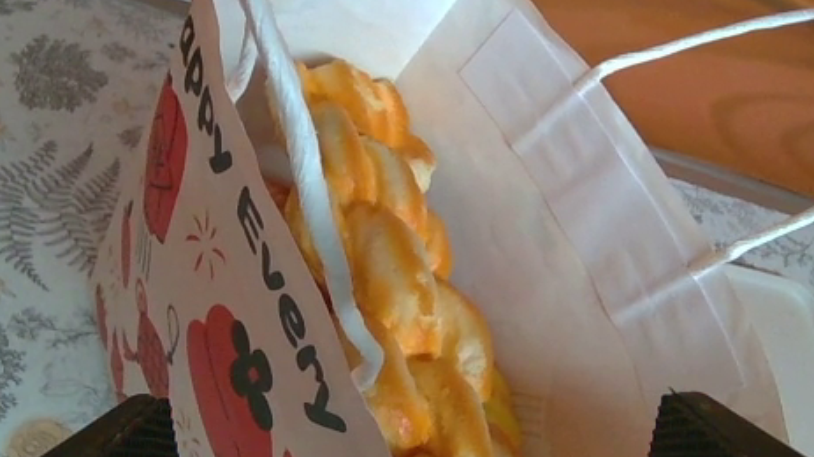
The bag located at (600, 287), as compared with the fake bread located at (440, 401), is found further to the right in the image.
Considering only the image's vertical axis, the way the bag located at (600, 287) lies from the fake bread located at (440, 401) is up.
